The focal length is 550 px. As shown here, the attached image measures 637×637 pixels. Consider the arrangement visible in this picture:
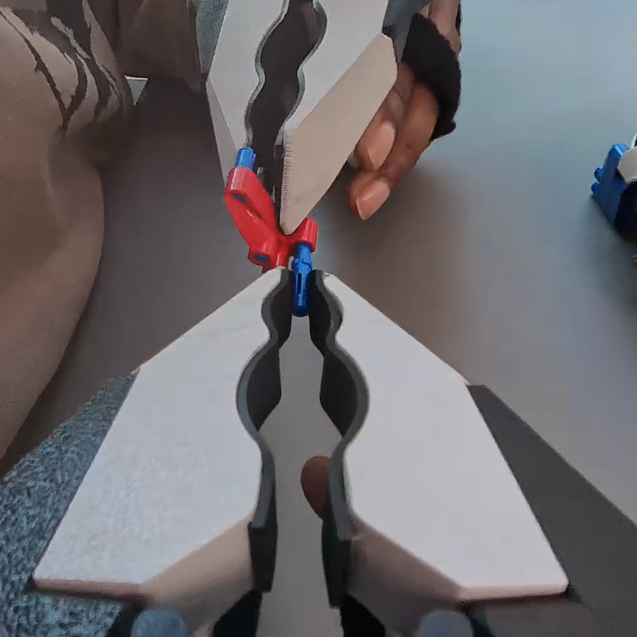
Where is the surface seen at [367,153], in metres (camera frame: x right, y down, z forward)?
(0.016, -0.053, 0.178)

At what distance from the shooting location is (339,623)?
0.17 metres

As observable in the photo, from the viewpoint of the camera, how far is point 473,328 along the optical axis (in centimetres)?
22.6

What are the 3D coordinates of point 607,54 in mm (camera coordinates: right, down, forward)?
(159, -144, 307)

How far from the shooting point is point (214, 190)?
316 millimetres

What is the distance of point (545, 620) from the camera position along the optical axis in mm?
61

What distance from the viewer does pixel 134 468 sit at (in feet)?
0.25

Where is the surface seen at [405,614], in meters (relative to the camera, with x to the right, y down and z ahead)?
(0.011, 0.038, 0.071)

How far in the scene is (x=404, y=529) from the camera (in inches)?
2.75

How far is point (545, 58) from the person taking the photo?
0.32 metres

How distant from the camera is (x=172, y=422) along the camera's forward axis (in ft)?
0.28

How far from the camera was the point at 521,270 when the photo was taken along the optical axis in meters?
0.24
